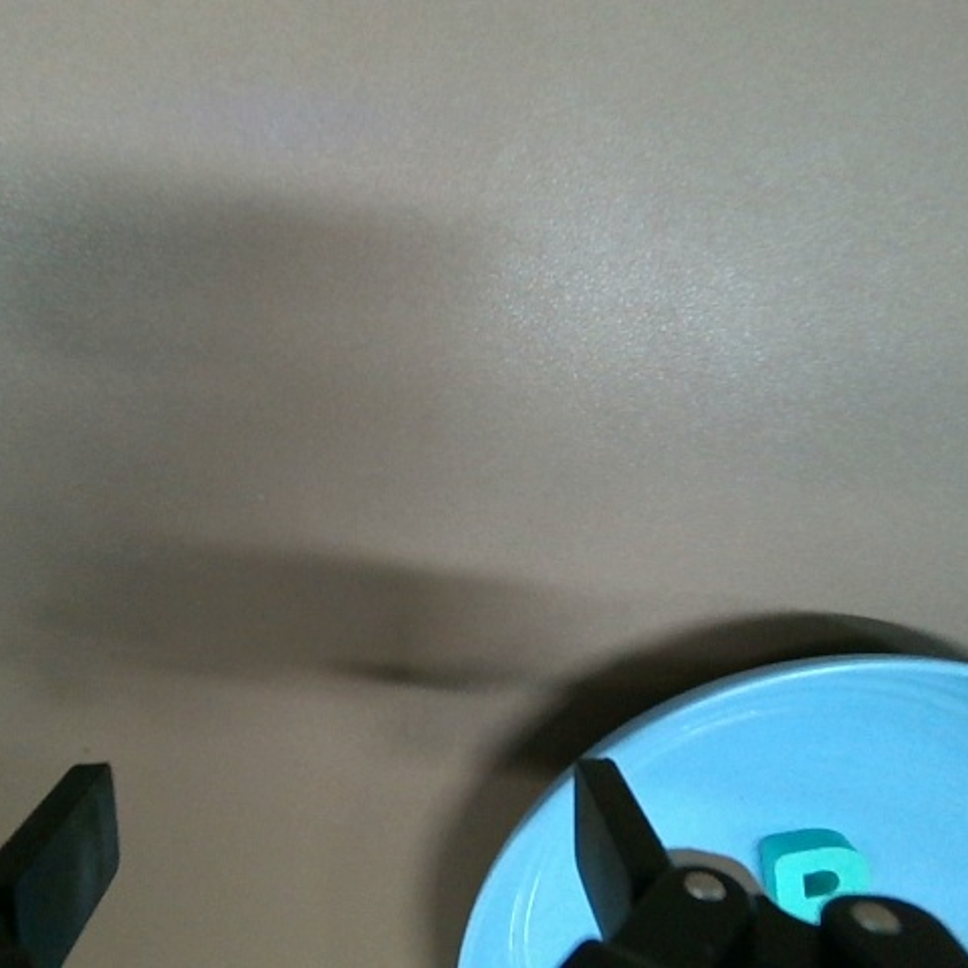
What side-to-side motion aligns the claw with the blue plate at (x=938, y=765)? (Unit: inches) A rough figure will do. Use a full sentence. Compared with the fingertips, the blue plate at (x=938, y=765) sits off to the side by 6 in right.
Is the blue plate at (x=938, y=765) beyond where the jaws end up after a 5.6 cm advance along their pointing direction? No.
